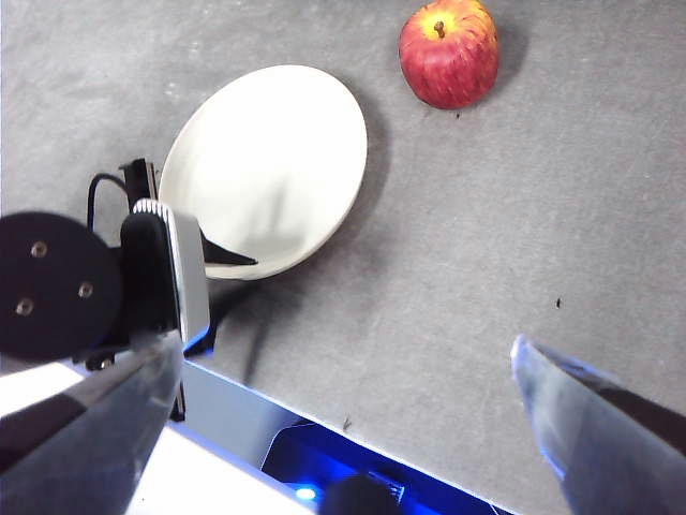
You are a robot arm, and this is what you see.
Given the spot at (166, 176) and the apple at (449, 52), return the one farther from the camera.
I think the spot at (166, 176).
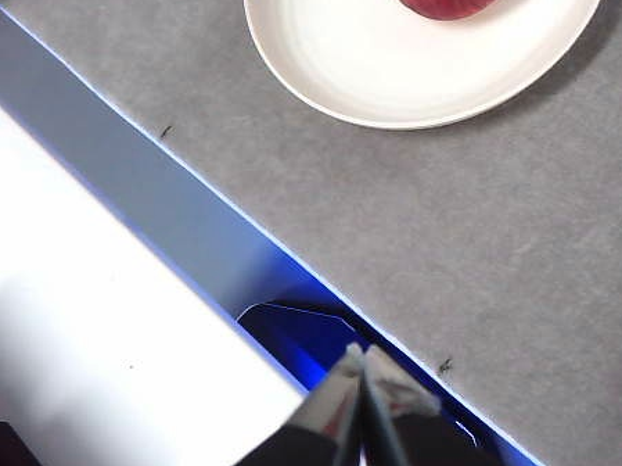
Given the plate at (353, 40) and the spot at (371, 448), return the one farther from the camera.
I think the plate at (353, 40).
